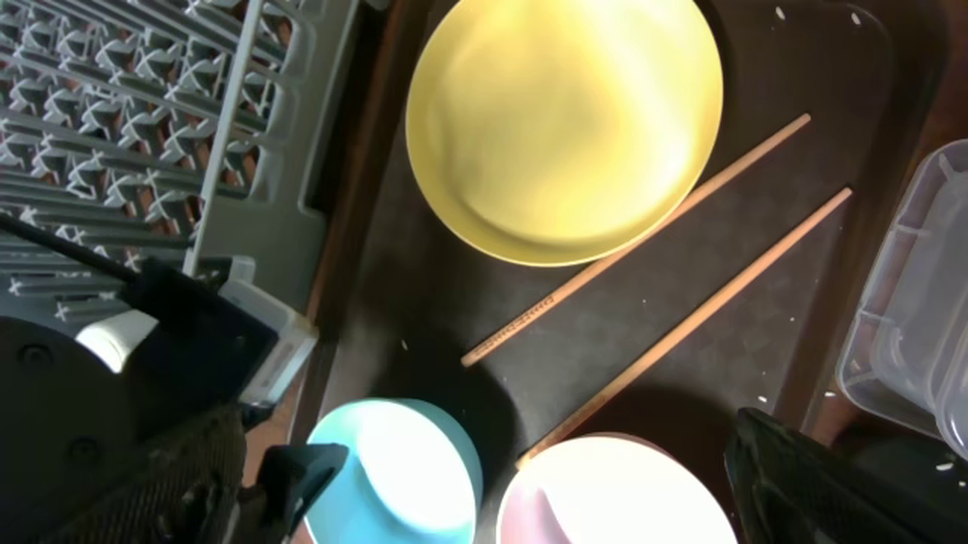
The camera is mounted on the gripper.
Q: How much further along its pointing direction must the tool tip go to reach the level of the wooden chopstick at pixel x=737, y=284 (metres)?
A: Roughly 0.168 m.
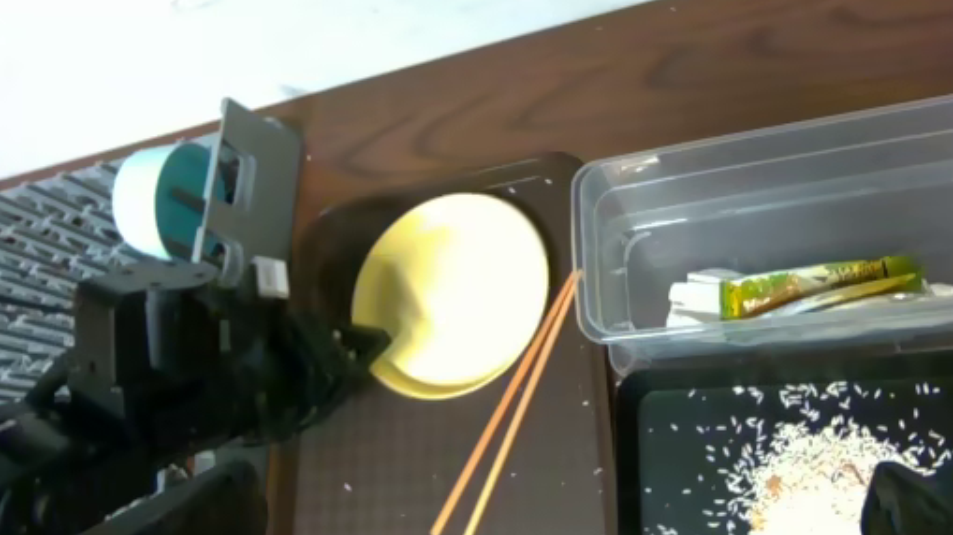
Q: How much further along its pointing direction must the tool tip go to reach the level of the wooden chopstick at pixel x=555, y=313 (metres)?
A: Roughly 0.382 m.
